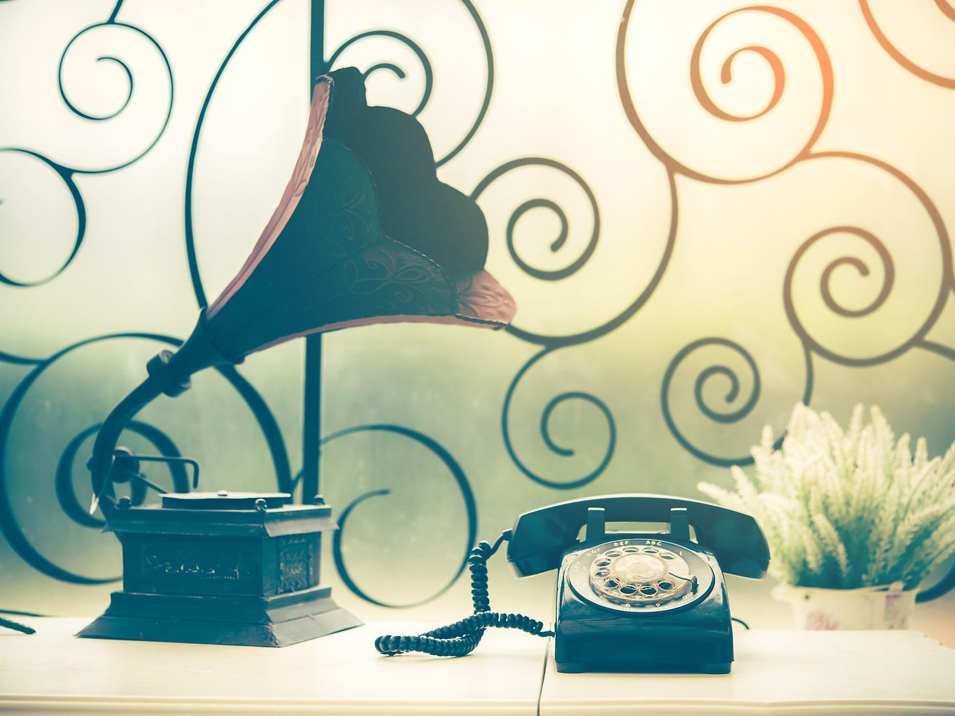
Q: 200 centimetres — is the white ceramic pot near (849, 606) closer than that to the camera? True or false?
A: true
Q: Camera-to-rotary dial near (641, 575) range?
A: 95.9 centimetres
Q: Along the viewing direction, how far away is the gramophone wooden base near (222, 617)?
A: 103.9 centimetres
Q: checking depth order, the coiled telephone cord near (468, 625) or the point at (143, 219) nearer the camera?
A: the coiled telephone cord near (468, 625)
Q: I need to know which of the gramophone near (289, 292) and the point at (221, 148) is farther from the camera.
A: the point at (221, 148)
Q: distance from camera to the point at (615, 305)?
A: 129.1 centimetres
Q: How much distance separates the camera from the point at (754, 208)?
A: 127.9 centimetres
